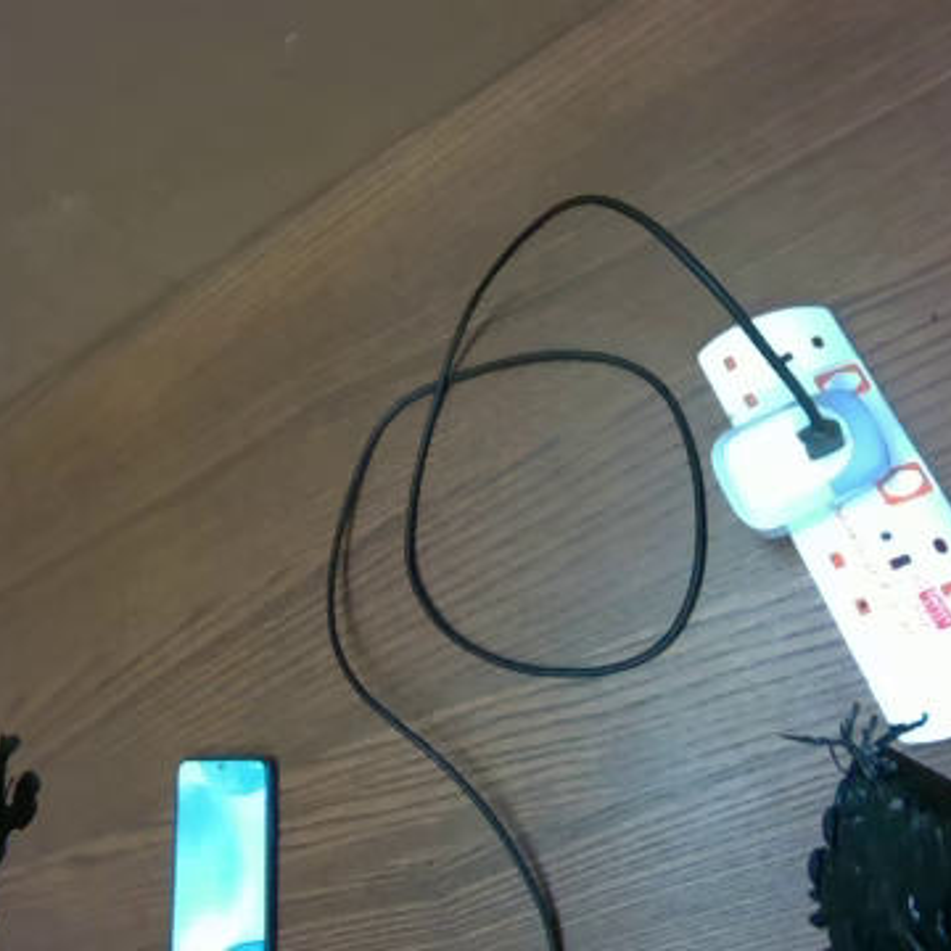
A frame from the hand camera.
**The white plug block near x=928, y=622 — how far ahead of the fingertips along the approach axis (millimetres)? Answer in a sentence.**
It's 231 mm.

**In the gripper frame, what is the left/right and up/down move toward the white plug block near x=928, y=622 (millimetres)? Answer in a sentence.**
You'd move 212 mm right and 136 mm down.

